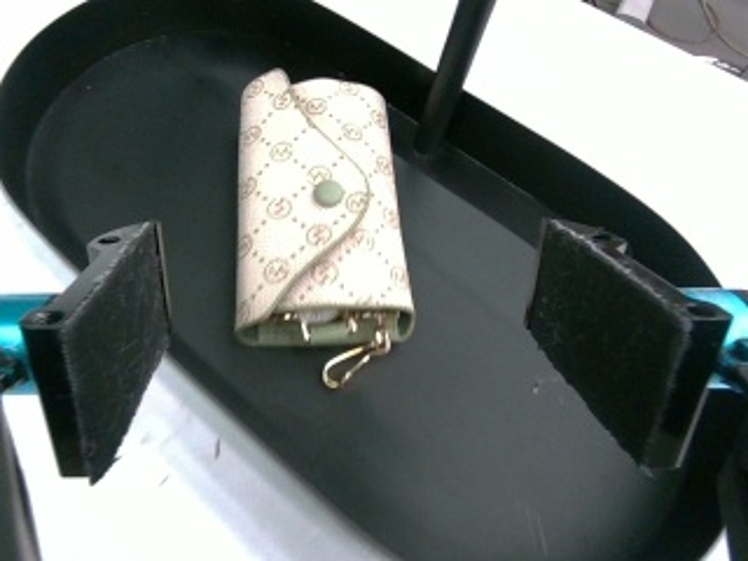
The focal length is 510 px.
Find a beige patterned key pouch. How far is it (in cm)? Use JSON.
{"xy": [323, 295], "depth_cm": 16.9}
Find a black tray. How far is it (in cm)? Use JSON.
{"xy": [459, 452], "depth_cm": 17.2}
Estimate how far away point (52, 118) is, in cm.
22.6
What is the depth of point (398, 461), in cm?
17.0
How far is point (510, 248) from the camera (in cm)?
20.9
